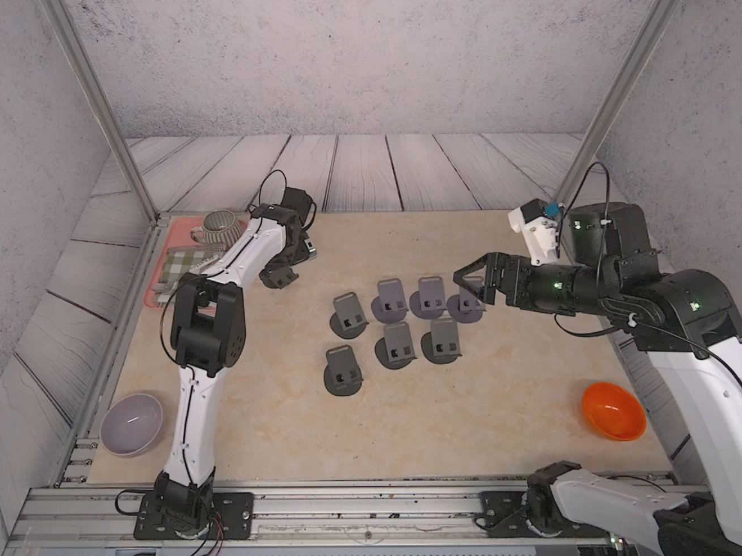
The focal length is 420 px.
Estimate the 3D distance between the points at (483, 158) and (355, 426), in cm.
75.3
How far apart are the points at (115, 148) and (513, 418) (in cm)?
110.6
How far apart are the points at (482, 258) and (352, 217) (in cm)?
70.6
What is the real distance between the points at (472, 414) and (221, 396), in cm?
53.1
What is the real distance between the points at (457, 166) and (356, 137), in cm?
29.5
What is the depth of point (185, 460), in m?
0.63
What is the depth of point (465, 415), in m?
0.87
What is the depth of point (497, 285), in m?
0.54
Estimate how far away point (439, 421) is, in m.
0.86
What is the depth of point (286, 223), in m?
0.74
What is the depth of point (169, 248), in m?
1.14
